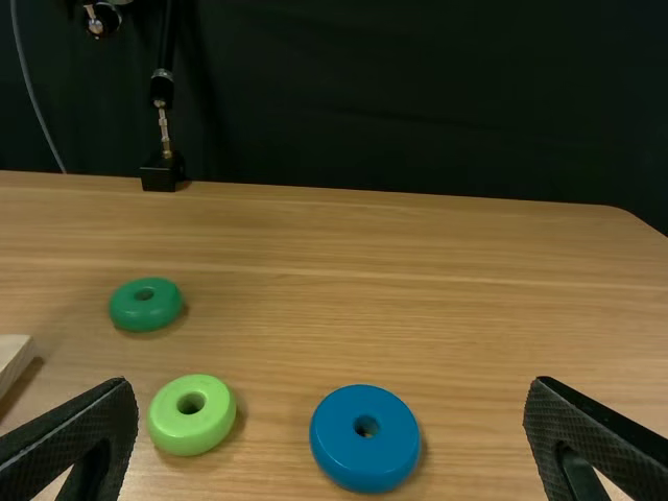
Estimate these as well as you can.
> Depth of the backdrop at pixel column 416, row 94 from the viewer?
Around 63.6 centimeters
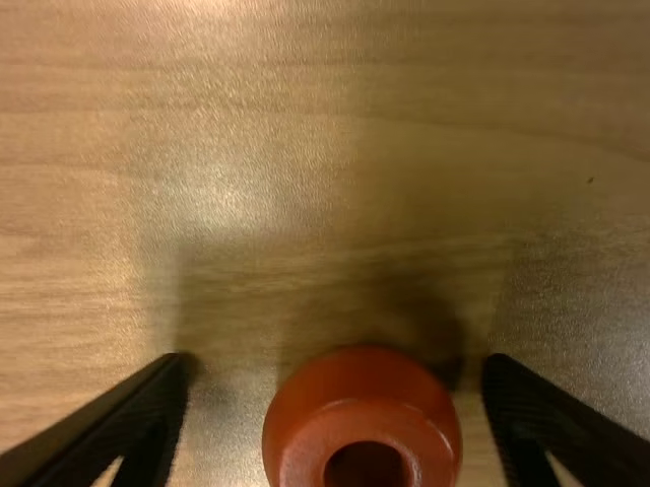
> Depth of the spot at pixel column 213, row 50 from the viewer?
Around 7.7 centimeters
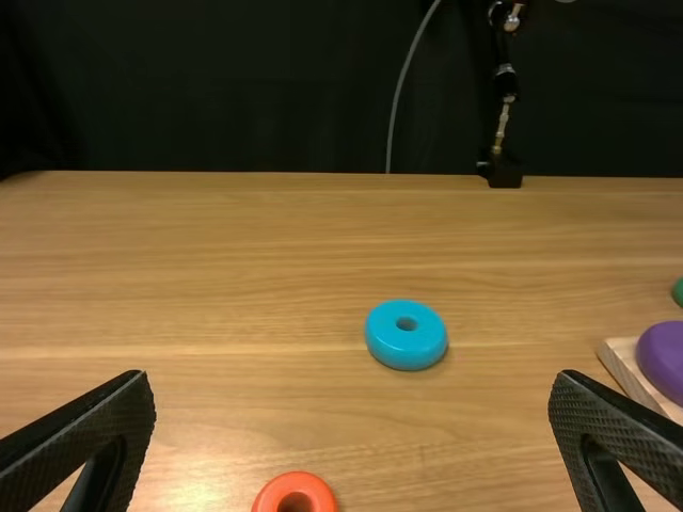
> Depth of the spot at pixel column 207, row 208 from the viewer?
Around 50.3 centimeters
